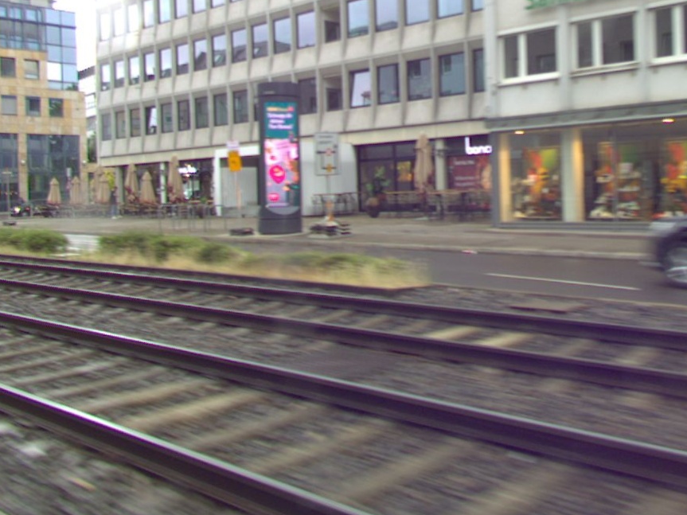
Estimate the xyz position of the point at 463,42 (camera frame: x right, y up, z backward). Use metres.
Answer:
(5.07, 8.75, -32.42)

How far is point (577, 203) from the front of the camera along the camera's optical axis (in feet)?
70.8

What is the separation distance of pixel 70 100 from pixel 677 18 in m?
67.8

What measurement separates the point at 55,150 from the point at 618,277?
71.2 metres

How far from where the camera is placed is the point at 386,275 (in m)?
11.3

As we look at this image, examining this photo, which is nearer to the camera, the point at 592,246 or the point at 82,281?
the point at 82,281

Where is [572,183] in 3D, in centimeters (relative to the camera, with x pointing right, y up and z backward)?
(639, 198, -2151)

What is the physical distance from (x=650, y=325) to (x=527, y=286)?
13.5 ft

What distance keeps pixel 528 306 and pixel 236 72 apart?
36947 mm

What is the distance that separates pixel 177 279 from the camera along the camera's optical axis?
45.6 feet

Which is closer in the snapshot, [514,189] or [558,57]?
[558,57]

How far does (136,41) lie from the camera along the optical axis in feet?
169

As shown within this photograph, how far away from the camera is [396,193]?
120ft

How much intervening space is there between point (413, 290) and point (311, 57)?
101 feet

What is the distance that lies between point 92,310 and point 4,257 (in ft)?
31.5

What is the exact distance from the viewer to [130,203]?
4996cm

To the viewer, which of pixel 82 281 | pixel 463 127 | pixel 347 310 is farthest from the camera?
pixel 463 127

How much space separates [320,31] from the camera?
39.0 metres

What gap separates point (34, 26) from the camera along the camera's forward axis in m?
74.2

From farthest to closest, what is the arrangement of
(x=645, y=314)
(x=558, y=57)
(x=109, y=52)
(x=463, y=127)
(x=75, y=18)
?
(x=75, y=18) → (x=109, y=52) → (x=463, y=127) → (x=558, y=57) → (x=645, y=314)

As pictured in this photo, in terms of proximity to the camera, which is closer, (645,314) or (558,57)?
(645,314)

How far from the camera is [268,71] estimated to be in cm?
4183

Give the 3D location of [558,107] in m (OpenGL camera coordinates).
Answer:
(6.05, 4.08, -21.60)
